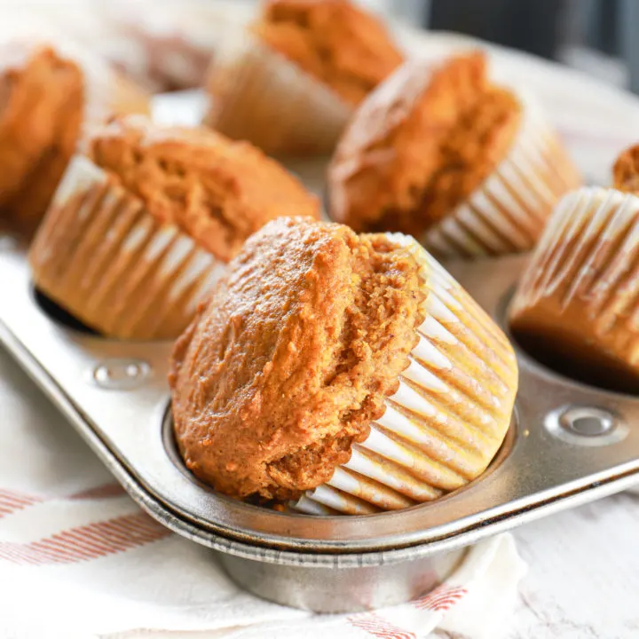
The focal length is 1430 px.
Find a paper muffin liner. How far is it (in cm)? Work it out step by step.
Pixel: (431, 409)
Opposite edges: (378, 510), (482, 311)
Size in pixels = √((482 − 378)² + (510 − 311)²) = 225 px
Real size ≈ 4.9 cm
Depth = focal length × real size / size in pixels = 1430 × 4.9 / 225 = 31.1 cm
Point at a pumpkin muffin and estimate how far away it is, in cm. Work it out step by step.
Pixel: (340, 373)
Opposite edges: (172, 362), (516, 386)
Size in pixels = √((516 − 172)² + (386 − 362)²) = 345 px
Real size ≈ 7.5 cm
Depth = focal length × real size / size in pixels = 1430 × 7.5 / 345 = 31.1 cm
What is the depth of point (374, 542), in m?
0.297
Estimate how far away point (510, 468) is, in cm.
32.2
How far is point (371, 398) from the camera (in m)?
0.306
